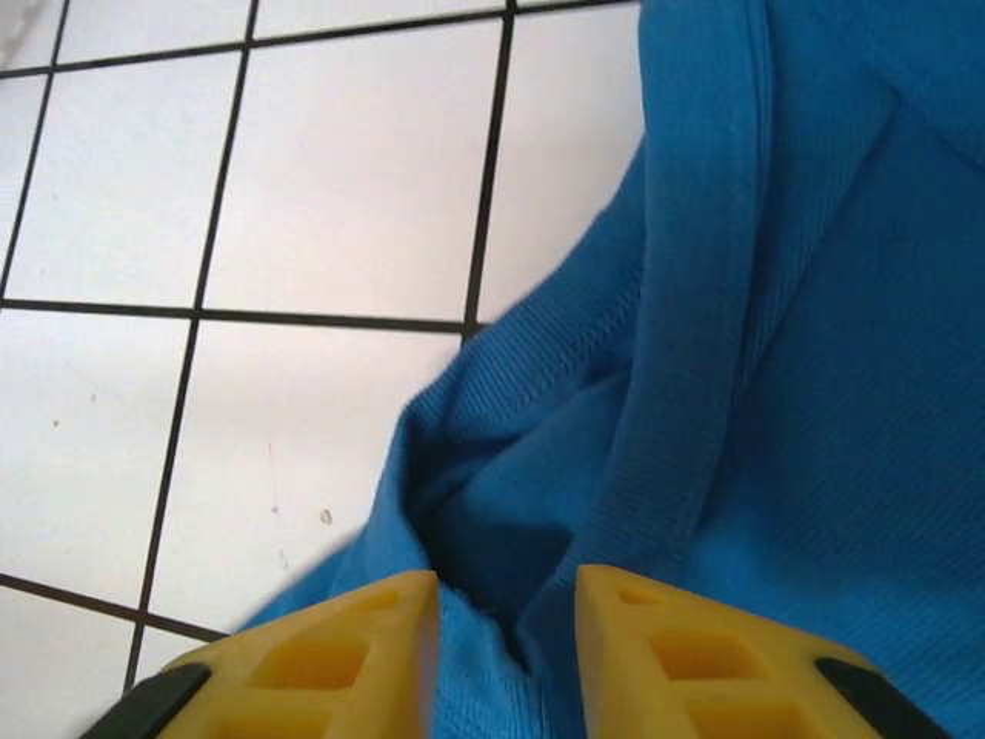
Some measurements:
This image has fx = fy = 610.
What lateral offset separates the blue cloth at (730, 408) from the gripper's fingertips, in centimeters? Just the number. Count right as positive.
5.2

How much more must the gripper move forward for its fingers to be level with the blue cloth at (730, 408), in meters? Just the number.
0.052

